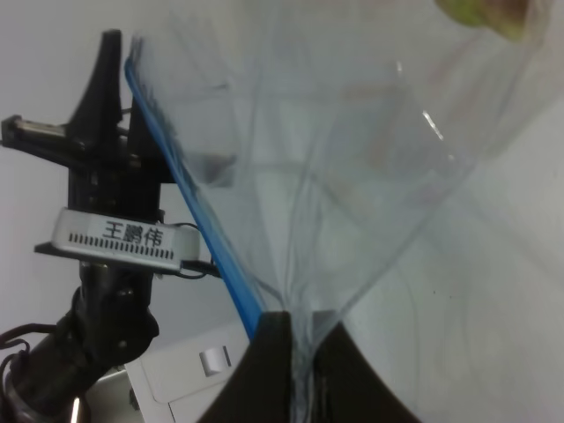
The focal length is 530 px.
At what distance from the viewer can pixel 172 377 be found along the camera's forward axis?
1261 mm

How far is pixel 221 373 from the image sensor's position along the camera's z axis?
129.7 cm

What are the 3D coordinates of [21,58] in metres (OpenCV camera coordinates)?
(-0.281, -0.170, 0.583)

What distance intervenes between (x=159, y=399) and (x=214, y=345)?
0.614 feet

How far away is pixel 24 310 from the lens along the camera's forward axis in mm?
749

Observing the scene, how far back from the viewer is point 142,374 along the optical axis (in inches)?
48.55

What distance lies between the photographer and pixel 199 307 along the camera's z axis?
99.2 centimetres

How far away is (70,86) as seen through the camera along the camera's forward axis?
1.999ft

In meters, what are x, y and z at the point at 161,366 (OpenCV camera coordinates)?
(-0.274, 0.350, 1.237)

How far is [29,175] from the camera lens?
67.0 cm

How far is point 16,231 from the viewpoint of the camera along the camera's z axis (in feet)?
2.285

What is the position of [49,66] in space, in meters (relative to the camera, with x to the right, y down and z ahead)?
(-0.255, -0.164, 0.593)

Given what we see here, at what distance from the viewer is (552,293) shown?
0.277 meters
